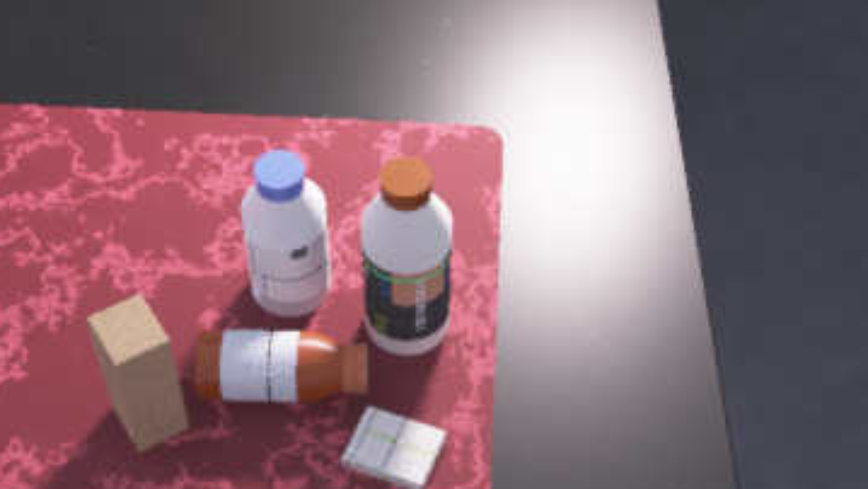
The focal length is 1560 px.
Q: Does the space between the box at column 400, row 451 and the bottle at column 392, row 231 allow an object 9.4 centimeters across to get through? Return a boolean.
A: false
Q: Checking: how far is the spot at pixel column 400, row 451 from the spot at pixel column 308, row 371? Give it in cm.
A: 7.2 centimeters
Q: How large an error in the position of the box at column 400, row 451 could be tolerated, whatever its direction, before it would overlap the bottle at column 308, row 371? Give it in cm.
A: 0.8 centimeters
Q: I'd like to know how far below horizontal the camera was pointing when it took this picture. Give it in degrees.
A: 51 deg
